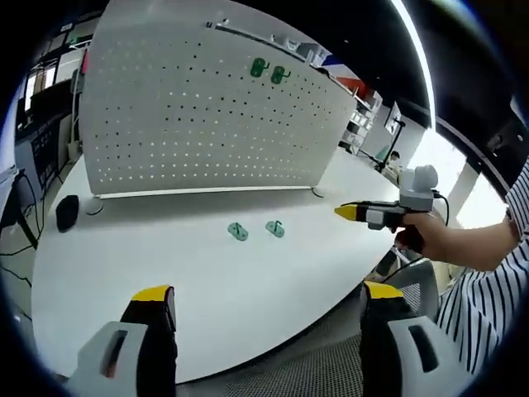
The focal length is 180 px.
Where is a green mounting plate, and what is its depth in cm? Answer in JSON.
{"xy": [235, 229], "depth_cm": 34.8}
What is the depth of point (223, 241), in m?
0.33
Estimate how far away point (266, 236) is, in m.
0.38
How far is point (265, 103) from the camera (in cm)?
34.4
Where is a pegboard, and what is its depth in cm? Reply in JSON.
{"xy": [177, 116], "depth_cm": 27.3}
